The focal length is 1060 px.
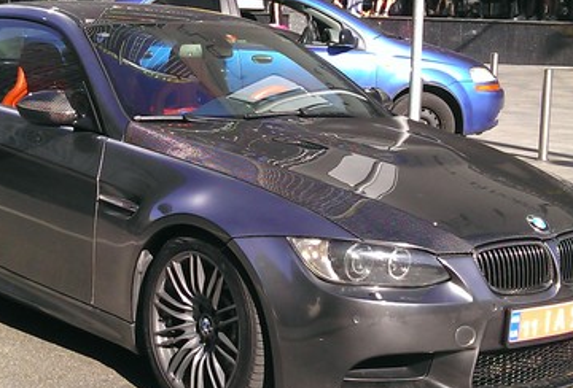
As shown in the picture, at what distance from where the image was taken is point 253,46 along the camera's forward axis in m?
5.52

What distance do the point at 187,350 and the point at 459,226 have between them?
122cm

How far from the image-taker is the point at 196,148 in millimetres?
4461

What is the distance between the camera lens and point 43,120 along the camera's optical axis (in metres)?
4.84

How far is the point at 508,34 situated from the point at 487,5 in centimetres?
179

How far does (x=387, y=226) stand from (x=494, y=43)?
63.2 feet

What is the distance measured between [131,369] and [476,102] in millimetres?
6196

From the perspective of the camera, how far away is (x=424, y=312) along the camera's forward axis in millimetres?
3832

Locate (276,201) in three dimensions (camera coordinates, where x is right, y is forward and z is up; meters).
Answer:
(-0.04, 4.04, -0.03)

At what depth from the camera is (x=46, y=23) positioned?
5308mm

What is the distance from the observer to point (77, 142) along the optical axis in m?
4.81

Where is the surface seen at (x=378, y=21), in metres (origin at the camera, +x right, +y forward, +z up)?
(2.15, 25.02, 4.07)

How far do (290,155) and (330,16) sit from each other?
592 centimetres

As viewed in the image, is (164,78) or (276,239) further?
(164,78)

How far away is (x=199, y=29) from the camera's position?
5.46m

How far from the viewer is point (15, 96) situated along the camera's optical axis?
17.6ft

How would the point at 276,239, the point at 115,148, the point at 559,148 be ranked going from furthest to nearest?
1. the point at 559,148
2. the point at 115,148
3. the point at 276,239

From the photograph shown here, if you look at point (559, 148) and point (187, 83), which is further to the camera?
point (559, 148)

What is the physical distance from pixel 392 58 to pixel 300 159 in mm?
5946

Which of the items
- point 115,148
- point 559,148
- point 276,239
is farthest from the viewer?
point 559,148

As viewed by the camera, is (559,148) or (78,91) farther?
(559,148)

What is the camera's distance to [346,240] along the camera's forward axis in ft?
12.7

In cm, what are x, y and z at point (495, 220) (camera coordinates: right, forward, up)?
(82, 417, -10)
